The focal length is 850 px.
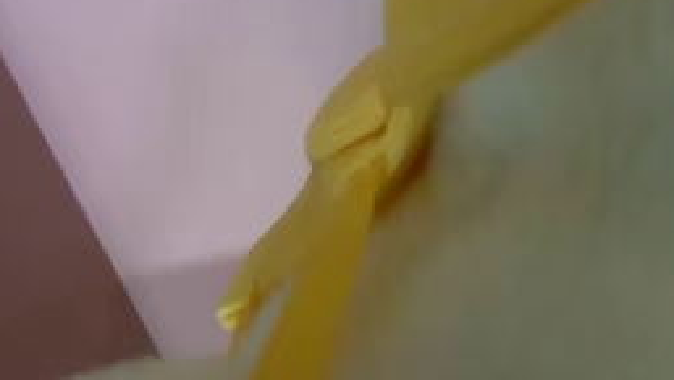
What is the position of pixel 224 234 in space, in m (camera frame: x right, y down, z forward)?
(-0.032, 0.014, 0.263)

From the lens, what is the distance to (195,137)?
253mm

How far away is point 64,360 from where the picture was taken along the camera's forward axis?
0.253 meters

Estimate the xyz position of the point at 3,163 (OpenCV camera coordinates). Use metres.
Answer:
(-0.089, -0.006, 0.255)

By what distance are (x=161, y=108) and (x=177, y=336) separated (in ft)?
0.248

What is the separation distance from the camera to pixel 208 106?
0.248 metres

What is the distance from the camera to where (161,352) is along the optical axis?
28.7 cm

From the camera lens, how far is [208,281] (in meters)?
0.270

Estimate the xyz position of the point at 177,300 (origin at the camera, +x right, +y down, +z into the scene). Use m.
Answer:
(-0.049, 0.035, 0.277)

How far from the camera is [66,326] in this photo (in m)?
0.258

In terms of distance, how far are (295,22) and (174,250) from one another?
83mm

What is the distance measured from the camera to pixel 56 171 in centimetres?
27.1

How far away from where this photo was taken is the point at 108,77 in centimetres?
25.4

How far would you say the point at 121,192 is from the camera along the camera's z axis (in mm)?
268
